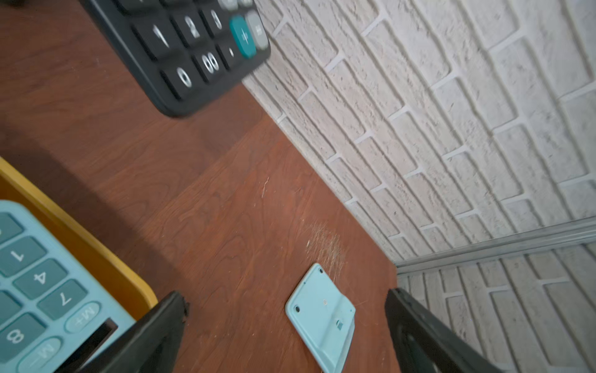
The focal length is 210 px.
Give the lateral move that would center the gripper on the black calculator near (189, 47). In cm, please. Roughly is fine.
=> left by 7 cm
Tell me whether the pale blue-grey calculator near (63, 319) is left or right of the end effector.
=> left
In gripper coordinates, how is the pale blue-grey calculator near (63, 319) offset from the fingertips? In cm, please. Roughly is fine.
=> left by 14 cm, down by 4 cm, forward by 2 cm
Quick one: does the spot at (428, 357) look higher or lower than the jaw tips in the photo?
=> lower
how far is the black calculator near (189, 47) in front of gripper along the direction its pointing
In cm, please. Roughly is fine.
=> 10 cm
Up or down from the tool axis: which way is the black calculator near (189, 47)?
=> up
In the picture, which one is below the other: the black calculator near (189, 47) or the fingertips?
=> the fingertips
